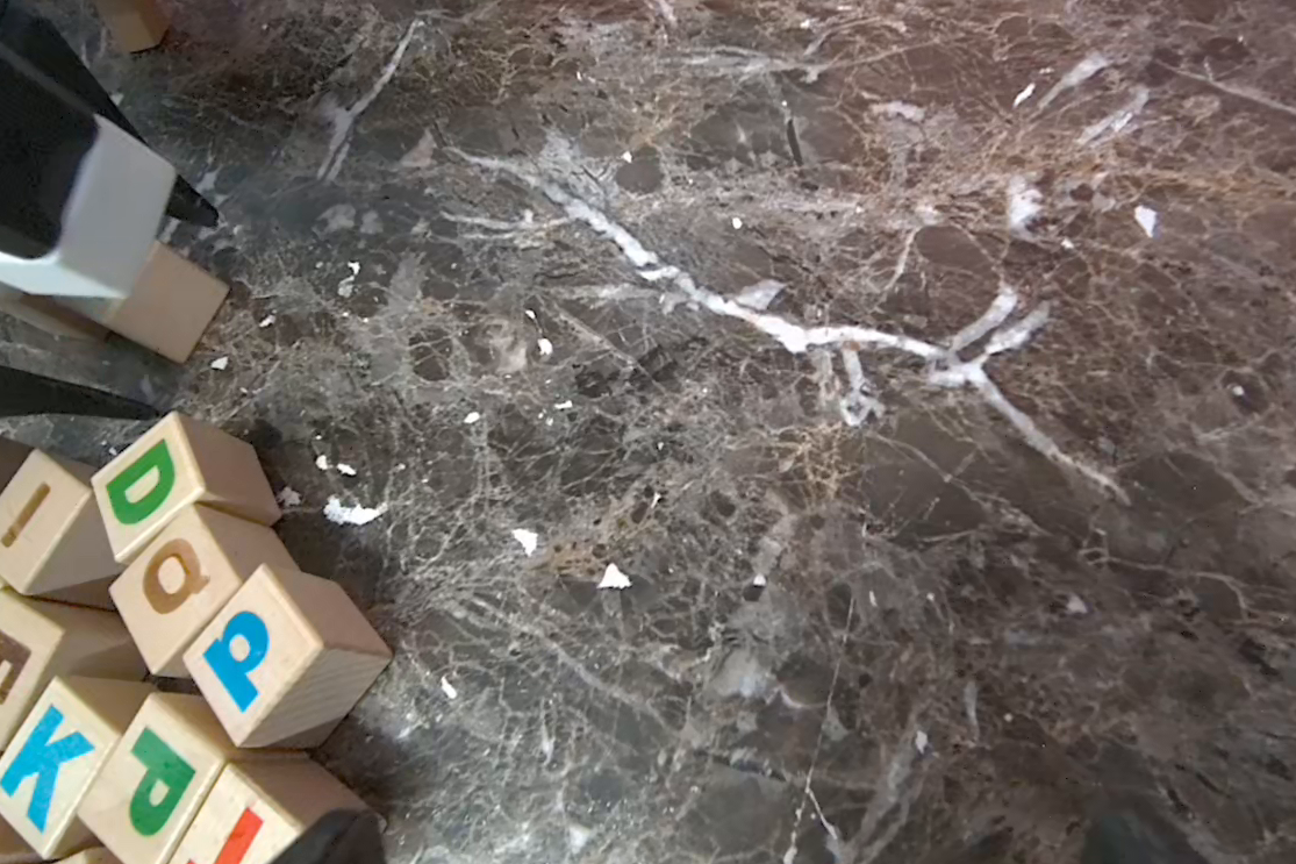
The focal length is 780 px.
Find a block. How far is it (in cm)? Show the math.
Pixel: (284, 657)
Opposite edges: (223, 608), (344, 715)
Size in the image = √((344 - 223)² + (715 - 608)²) = 162 px
Actual size ≈ 3.9 cm
Distance = focal length × actual size / size in the image = 780 × 3.9 / 162 = 18.8 cm
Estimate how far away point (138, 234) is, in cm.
16.3
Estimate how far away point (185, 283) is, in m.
0.258
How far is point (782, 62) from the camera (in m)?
0.253
